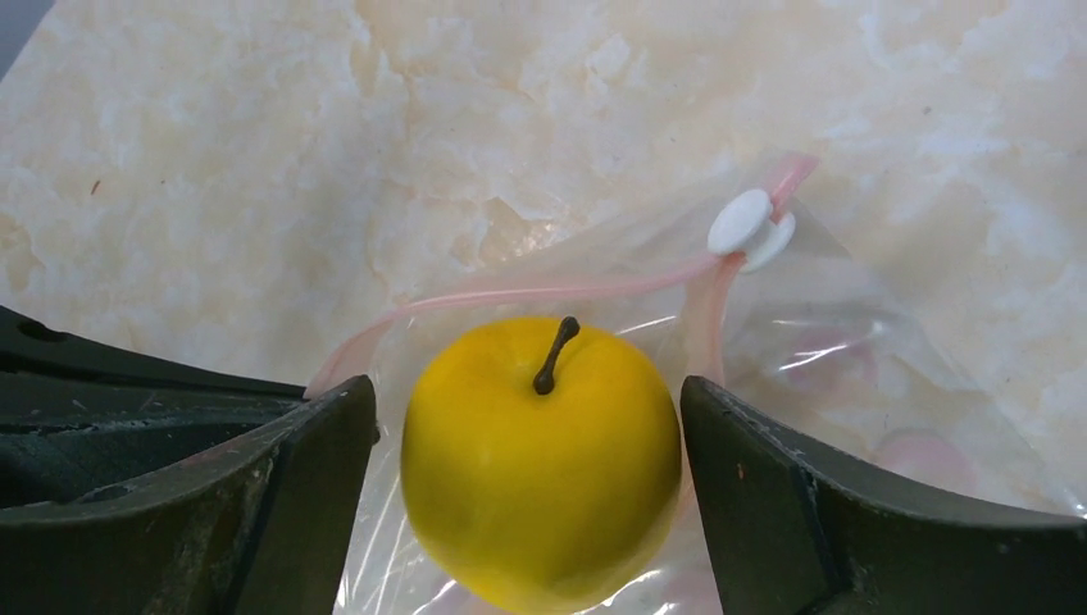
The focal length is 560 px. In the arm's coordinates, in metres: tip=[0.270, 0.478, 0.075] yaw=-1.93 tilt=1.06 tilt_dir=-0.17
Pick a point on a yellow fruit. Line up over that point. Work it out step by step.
Yellow fruit: pixel (541, 470)
Spot straight below the gripper: (529, 387)
Error right in the image ≈ 0.012 m
Error up in the image ≈ -0.018 m
Image right, in the arm's axes = (cos(yaw), sin(yaw)) = (cos(-1.93), sin(-1.93)) = (-0.352, -0.936)
Image up, in the arm's axes = (-sin(yaw), cos(yaw)) = (0.936, -0.352)
Move = error right * image right + error up * image up = 0.012 * (-0.352, -0.936) + (-0.018) * (0.936, -0.352) = (-0.021, -0.005) m
New position = tip + move = (0.270, 0.478) + (-0.021, -0.005) = (0.249, 0.473) m
Length of the move = sqrt((-0.021)^2 + (-0.005)^2) = 0.022 m
Lined up before moving (within 0.02 m)? 0.022 >= 0.02, so no
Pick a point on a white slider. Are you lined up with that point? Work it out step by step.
White slider: pixel (745, 233)
Spot straight below the gripper: (529, 387)
Error right in the image ≈ 0.059 m
Error up in the image ≈ 0.051 m
Image right, in the arm's axes = (cos(yaw), sin(yaw)) = (cos(-1.93), sin(-1.93)) = (-0.352, -0.936)
Image up, in the arm's axes = (-sin(yaw), cos(yaw)) = (0.936, -0.352)
Move = error right * image right + error up * image up = 0.059 * (-0.352, -0.936) + 0.051 * (0.936, -0.352) = (0.027, -0.073) m
New position = tip + move = (0.270, 0.478) + (0.027, -0.073) = (0.297, 0.405) m
Length of the move = sqrt(0.027^2 + (-0.073)^2) = 0.078 m
Lined up (within 0.02 m)? 0.078 >= 0.02, so no
